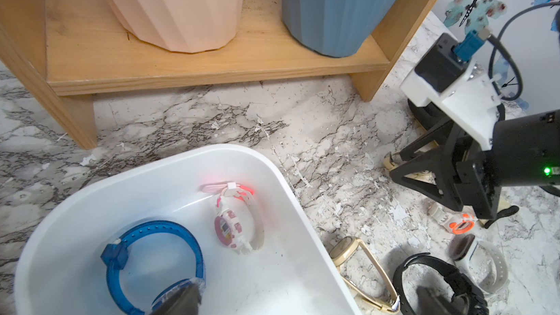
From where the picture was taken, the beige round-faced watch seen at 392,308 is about 22.7 centimeters away.
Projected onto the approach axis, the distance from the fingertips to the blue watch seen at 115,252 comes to 6.6 centimeters.
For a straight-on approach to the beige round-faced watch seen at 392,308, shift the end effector 8.6 centimeters to the right and 13.1 centimeters down.
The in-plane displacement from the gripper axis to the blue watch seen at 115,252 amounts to 14.5 centimeters to the left and 4.4 centimeters down.
